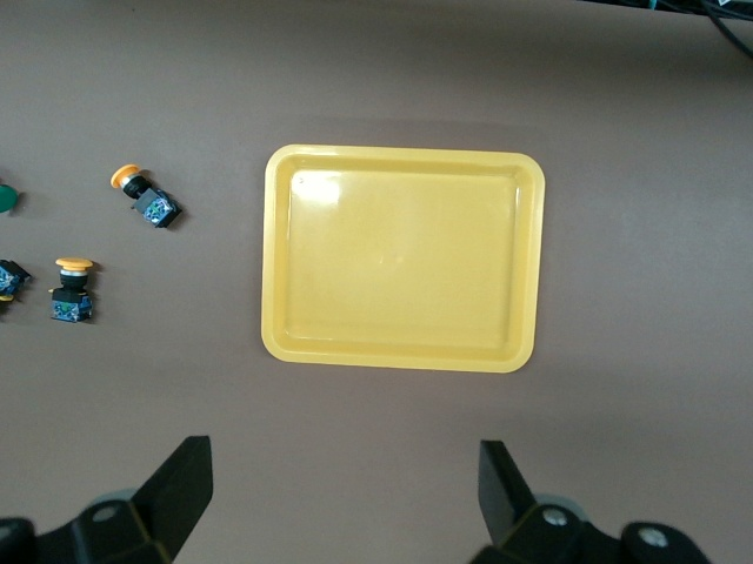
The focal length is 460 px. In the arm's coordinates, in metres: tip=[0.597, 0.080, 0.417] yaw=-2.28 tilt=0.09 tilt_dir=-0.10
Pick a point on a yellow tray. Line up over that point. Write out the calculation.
Yellow tray: at (401, 252)
Going straight down, the gripper lands at: (384, 316)
Offset right in the image ≈ 0.023 m
Offset up in the image ≈ 0.082 m
Image right, in the arm's axes = (cos(yaw), sin(yaw)) = (cos(-2.28), sin(-2.28)) = (-0.651, -0.759)
Image up, in the arm's axes = (-sin(yaw), cos(yaw)) = (0.759, -0.651)
Move = offset right · image right + offset up · image up = 0.023 · (-0.651, -0.759) + 0.082 · (0.759, -0.651) = (0.047, -0.071) m
Goal = tip + move = (0.597, 0.080) + (0.047, -0.071) = (0.644, 0.009) m
Length of the move = √(0.047² + (-0.071)²) = 0.085 m
Already lined up (within 0.02 m)? 0.085 ≥ 0.02, so no
